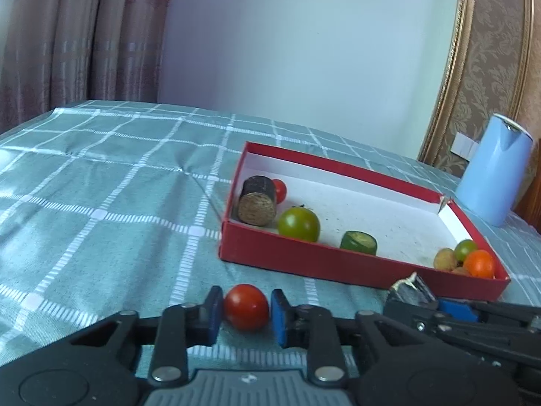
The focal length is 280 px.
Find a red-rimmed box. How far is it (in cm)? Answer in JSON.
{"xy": [412, 222], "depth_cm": 32.0}
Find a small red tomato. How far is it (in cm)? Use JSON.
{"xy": [244, 304], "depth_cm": 13.8}
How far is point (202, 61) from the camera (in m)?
1.070
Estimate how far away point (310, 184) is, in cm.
34.1
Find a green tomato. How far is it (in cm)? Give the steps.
Pixel: (298, 223)
Edge pixels: (278, 218), (320, 227)
Span in the image = sqrt((320 - 278)^2 + (227 - 218)^2) = 43 px
Actual span: about 3.4 cm
Depth = focal length * actual span / span in the image = 280 * 3.4 / 43 = 22.1 cm
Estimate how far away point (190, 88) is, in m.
1.151
